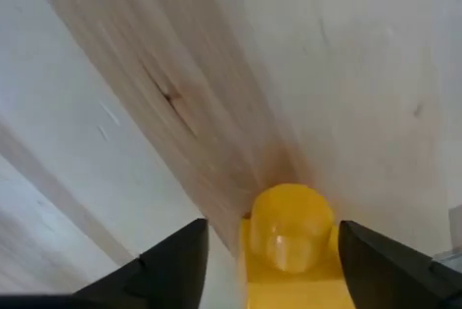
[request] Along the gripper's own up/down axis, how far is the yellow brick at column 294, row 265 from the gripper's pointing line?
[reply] 0.006 meters down
